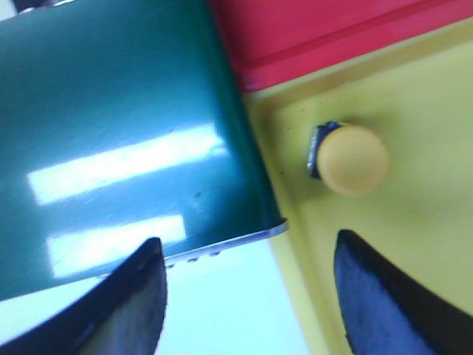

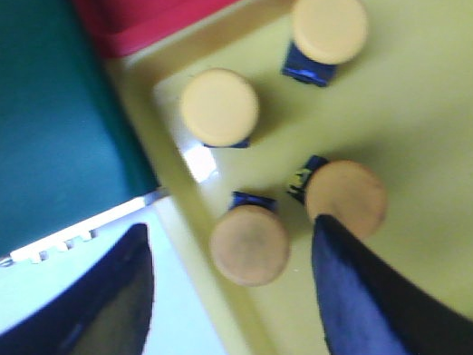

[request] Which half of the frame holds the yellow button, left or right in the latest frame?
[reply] Right.
